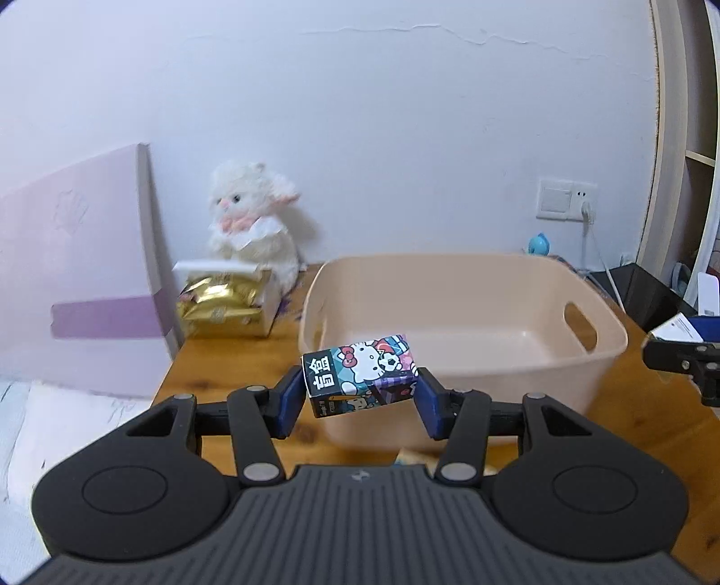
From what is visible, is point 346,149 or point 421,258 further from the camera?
point 346,149

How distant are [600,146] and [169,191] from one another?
3.050ft

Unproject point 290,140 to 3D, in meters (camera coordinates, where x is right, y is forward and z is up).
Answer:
(-0.126, 0.545, 0.271)

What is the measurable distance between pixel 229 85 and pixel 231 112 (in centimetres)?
5.2

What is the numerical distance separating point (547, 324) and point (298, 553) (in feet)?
1.42

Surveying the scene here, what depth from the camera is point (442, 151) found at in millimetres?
572

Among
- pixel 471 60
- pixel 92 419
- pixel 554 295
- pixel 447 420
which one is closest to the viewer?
pixel 447 420

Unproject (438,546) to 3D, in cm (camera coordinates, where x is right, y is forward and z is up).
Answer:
(1.2, 4.0, -3.9)

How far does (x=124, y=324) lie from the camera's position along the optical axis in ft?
1.86

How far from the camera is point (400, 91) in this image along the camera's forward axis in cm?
51.3

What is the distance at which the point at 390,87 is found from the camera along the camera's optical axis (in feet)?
1.67

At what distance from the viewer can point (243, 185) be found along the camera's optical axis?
1.581 feet

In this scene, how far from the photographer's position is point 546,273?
380mm

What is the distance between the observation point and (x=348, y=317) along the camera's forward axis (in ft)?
1.39

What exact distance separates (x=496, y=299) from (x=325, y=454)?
28.3cm

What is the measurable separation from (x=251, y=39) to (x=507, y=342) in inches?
25.28

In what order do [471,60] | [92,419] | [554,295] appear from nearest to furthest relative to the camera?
[554,295], [471,60], [92,419]

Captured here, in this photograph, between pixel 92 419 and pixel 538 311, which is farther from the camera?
pixel 92 419

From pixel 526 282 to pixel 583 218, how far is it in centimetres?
42.0

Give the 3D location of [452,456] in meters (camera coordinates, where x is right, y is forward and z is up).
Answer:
(0.020, 0.065, -0.036)

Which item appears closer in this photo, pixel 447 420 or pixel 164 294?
pixel 447 420

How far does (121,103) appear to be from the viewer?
45.7 centimetres

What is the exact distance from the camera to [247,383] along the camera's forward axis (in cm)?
37.6
